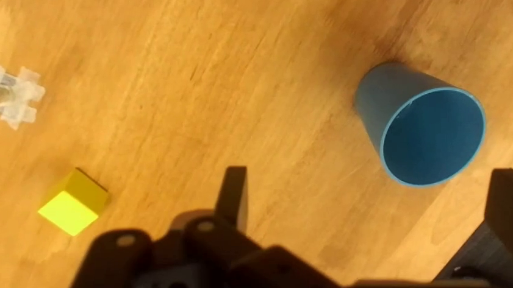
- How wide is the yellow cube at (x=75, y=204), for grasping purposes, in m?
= 0.038
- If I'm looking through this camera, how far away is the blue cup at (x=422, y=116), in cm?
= 36.9
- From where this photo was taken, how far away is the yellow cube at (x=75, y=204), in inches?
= 13.3
